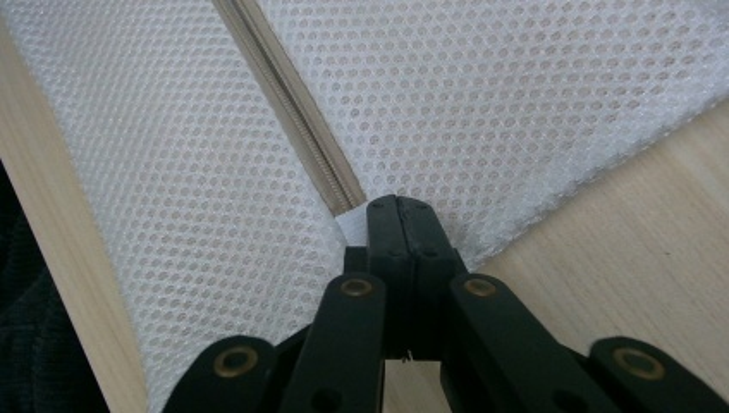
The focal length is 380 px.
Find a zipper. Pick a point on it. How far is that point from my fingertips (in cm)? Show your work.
Where the fingertips would meet: pixel (393, 228), depth ~ 11.2 cm
Zipper: pixel (286, 97), depth ~ 12.4 cm
Forward = object depth - fingertip depth = 12.4 - 11.2 = 1.2 cm
Right of the fingertips ~ -3.5 cm
Down from the fingertips ~ -4.3 cm
Distance = sqrt(forward**2 + right**2 + down**2) = sqrt(1.2**2 + (-3.5)**2 + (-4.3)**2) = 5.7 cm
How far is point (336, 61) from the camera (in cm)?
12.1
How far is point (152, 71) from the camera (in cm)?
13.6
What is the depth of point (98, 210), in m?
0.13
